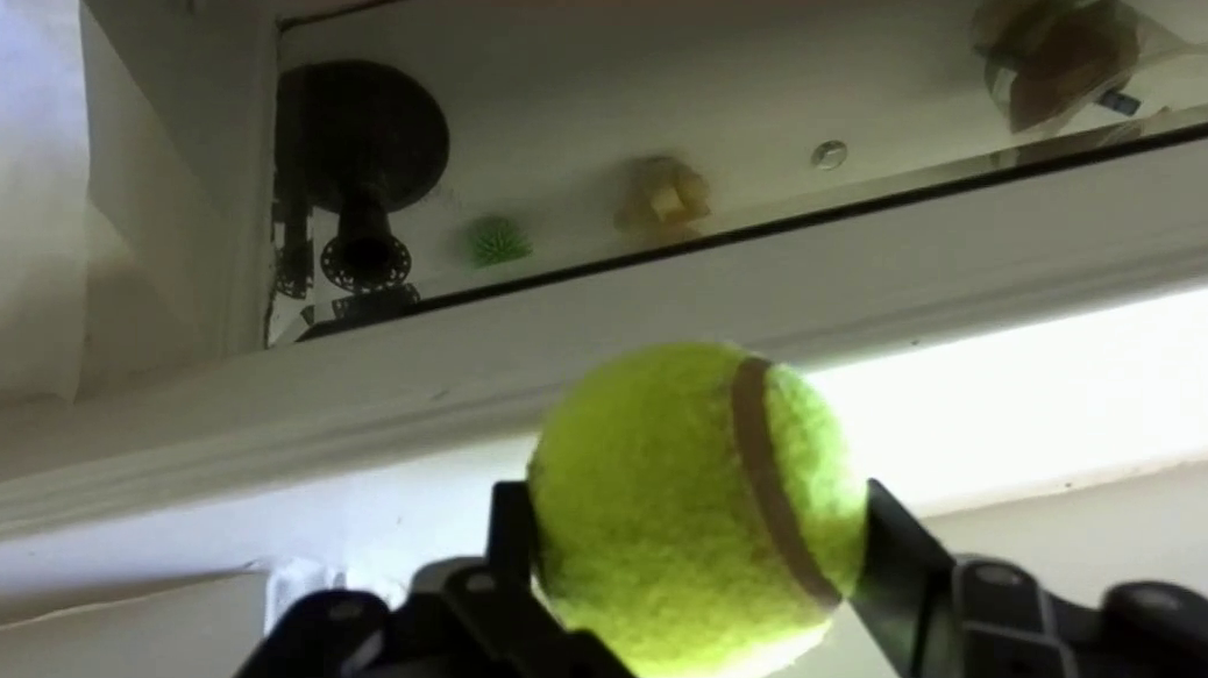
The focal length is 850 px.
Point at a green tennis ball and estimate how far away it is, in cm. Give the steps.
Position in the image: (696, 486)
Endpoints: (540, 527), (865, 503)
Apparent span = √((865 − 540)² + (527 − 503)²) = 326 px
Actual span ≈ 5.5 cm
Distance = focal length × actual span ÷ apparent span = 850 × 5.5 ÷ 326 = 14.3 cm
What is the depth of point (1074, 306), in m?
0.188
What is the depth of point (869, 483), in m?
0.161
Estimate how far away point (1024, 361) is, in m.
0.196
